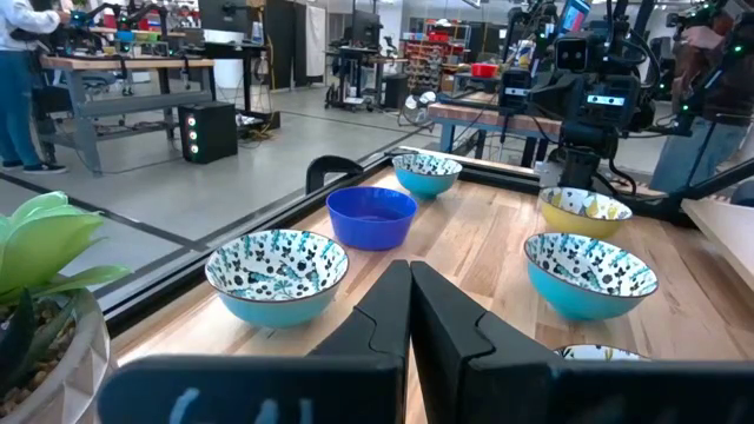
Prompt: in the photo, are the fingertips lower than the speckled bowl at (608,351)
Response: No.

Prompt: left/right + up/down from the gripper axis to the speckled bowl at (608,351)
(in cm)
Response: The gripper should go 16.5 centimetres right and 14.1 centimetres down.

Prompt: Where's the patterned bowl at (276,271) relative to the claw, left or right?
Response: Looks like left.

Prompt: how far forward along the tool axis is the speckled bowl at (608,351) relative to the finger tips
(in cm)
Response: Around 14.2 centimetres to go.

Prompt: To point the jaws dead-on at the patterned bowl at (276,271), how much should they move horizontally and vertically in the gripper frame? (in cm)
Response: Shift 11.4 centimetres left and 12.6 centimetres down.

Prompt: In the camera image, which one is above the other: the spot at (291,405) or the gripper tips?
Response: In the camera image, the gripper tips are above the spot at (291,405).

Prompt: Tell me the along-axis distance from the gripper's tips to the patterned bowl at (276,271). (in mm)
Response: I'd say 241 millimetres.

